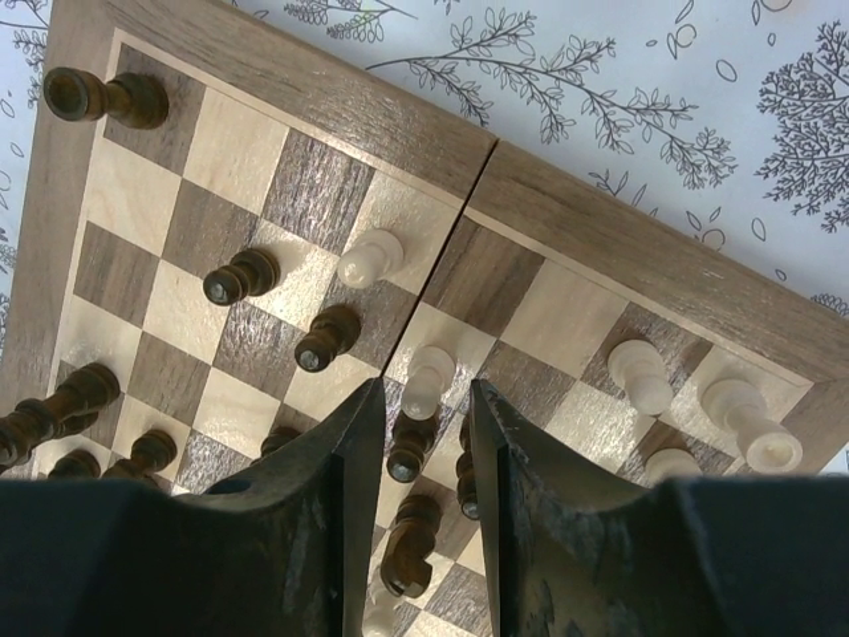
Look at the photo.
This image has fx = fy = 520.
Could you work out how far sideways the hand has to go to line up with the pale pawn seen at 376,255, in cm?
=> Left 1.3cm
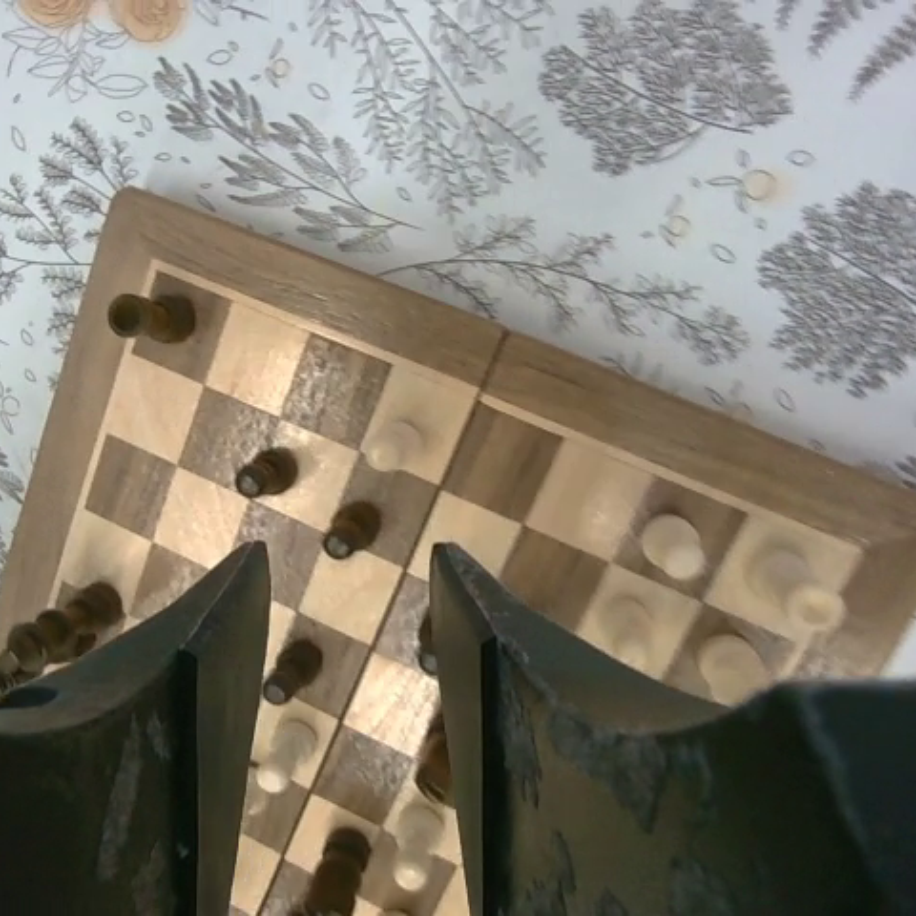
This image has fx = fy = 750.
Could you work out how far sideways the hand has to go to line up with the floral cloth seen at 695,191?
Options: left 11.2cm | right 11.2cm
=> right 11.2cm
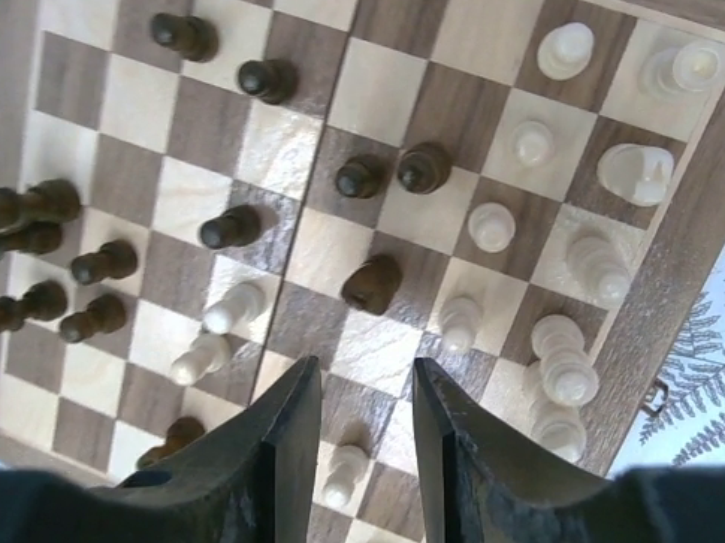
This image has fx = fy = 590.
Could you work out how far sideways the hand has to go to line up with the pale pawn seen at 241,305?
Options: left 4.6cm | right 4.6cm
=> left 4.6cm
